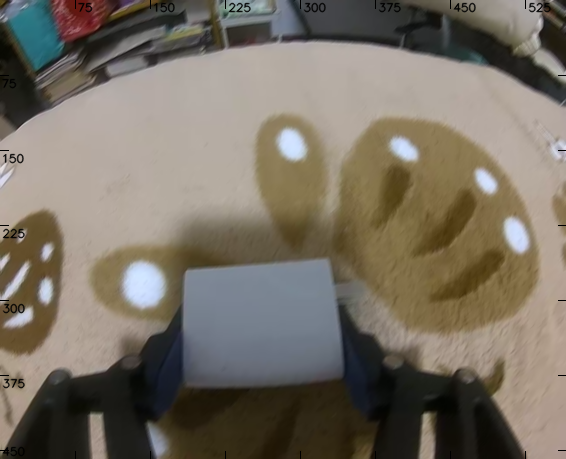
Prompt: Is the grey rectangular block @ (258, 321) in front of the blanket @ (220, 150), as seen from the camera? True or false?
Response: True.

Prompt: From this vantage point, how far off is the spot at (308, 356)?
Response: 3.5 in.

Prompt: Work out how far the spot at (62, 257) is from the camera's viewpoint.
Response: 5.1 in.

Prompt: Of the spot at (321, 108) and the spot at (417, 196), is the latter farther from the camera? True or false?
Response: False.

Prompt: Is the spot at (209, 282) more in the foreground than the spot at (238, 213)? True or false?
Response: True.

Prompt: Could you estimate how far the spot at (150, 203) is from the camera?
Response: 5.7 in.

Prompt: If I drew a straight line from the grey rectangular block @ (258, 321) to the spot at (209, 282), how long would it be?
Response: 1.0 in.

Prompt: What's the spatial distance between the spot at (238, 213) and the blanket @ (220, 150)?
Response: 2.0 in.

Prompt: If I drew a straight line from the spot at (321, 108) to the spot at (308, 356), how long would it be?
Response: 6.6 in.

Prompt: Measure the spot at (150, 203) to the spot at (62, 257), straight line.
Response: 2.8 in.

